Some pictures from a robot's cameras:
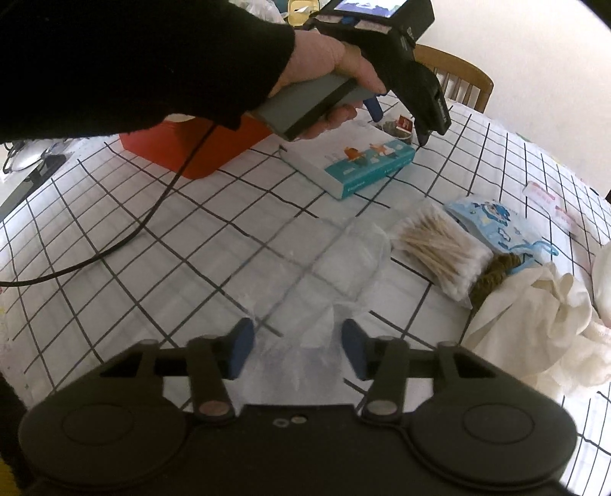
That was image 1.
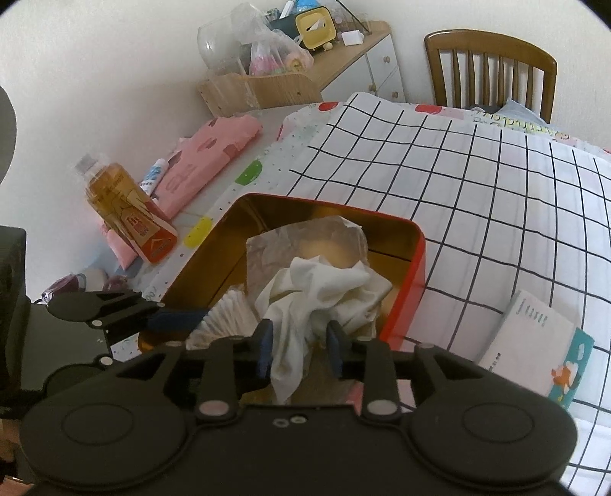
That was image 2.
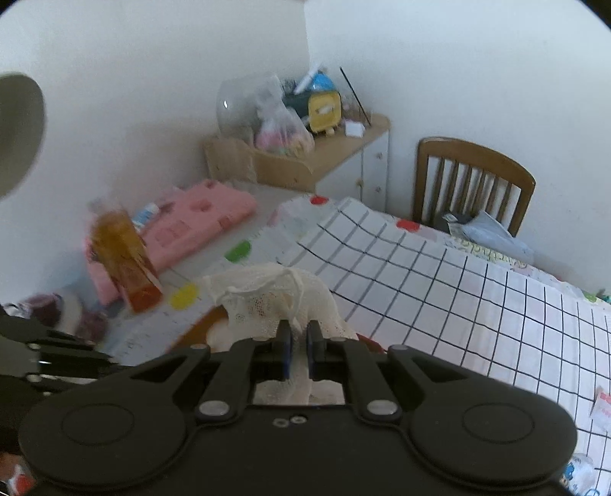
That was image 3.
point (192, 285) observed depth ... 408 millimeters.
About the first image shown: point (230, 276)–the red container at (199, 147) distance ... 124 millimeters.
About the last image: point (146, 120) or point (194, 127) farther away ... Point (194, 127).
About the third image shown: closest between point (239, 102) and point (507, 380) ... Point (507, 380).
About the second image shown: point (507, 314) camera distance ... 162 millimeters.
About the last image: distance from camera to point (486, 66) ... 628 millimeters.
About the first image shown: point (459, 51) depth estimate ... 742 millimeters.
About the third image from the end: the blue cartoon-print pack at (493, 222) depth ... 213 millimeters.
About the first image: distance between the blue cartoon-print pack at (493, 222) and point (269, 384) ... 228 millimeters.
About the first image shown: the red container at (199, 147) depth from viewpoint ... 226 millimeters.
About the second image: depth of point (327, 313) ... 134 millimeters.
